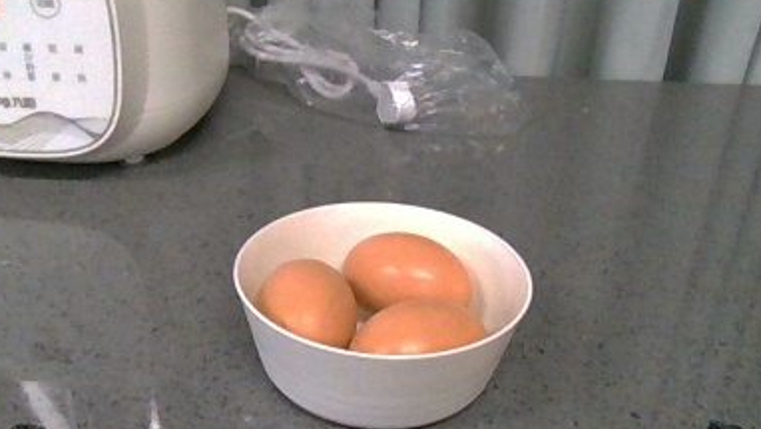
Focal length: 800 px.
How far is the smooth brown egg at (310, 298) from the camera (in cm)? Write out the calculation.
True span ≈ 4.0 cm
Opposite edges: (268, 277), (355, 321)
Span in the image = √((355 - 268)² + (321 - 277)²) = 97 px
Depth = focal length · true span / span in the image = 800 · 4.0 / 97 = 33.0 cm
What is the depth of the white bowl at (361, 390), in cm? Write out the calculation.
True span ≈ 10.5 cm
Opposite edges: (246, 316), (522, 316)
Span in the image = 522 - 246 = 276 px
Depth = focal length · true span / span in the image = 800 · 10.5 / 276 = 30.4 cm
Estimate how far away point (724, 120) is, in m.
0.61
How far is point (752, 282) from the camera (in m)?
0.40
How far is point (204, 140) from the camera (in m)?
0.56
